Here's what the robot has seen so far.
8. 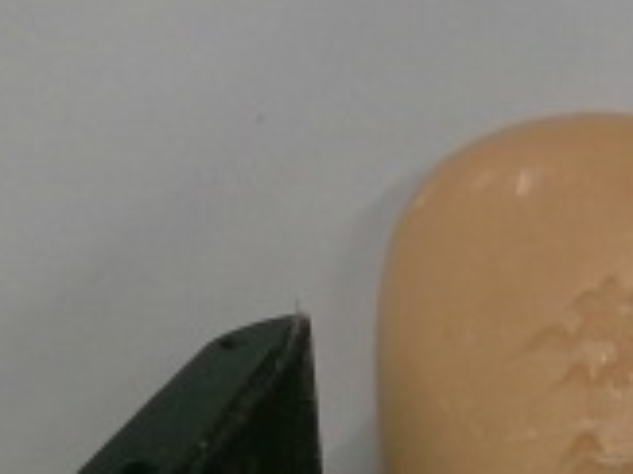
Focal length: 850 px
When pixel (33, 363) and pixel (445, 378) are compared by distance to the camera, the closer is pixel (445, 378).
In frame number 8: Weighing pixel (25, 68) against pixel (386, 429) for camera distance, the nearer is pixel (386, 429).
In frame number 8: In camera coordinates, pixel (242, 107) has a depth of 154 mm.
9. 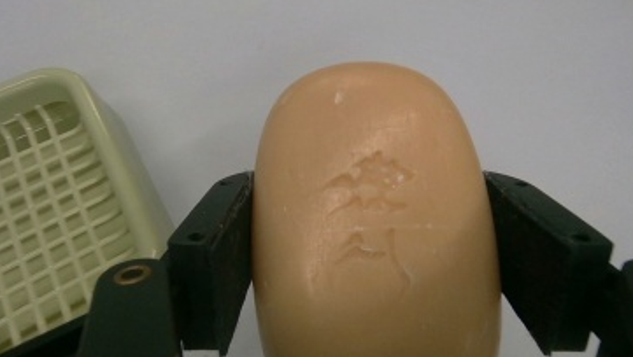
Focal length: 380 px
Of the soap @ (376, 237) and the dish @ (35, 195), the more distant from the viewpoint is the dish.
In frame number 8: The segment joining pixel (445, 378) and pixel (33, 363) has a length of 70 mm.
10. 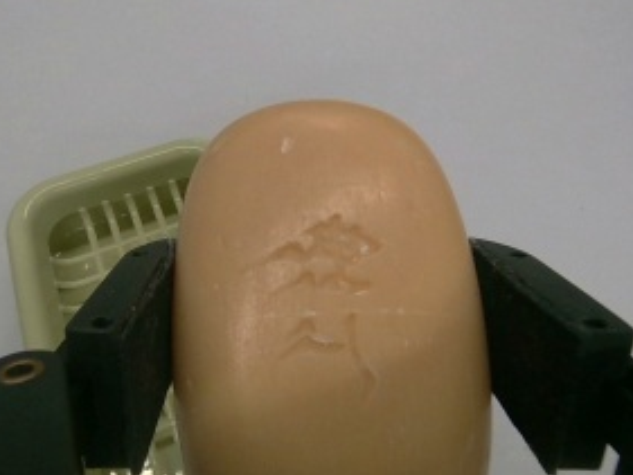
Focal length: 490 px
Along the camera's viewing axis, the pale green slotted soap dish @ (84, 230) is 181 mm out.
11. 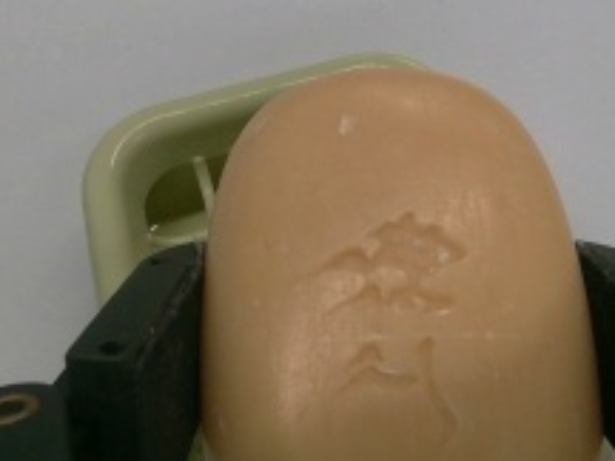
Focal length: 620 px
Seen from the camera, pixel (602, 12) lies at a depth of 190 mm.
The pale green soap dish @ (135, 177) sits 139 mm from the camera.
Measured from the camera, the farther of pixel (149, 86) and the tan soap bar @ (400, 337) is pixel (149, 86).
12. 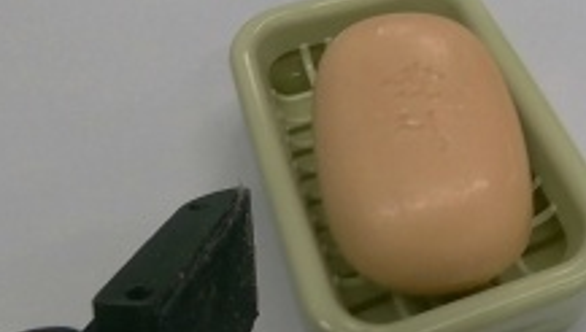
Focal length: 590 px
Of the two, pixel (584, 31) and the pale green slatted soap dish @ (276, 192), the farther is pixel (584, 31).
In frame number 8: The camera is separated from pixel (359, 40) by 155 mm.
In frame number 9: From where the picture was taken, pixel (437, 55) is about 218 mm away.
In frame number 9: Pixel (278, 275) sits 77 mm from the camera.
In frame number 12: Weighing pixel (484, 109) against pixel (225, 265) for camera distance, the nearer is pixel (225, 265).
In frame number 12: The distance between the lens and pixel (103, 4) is 263 mm.
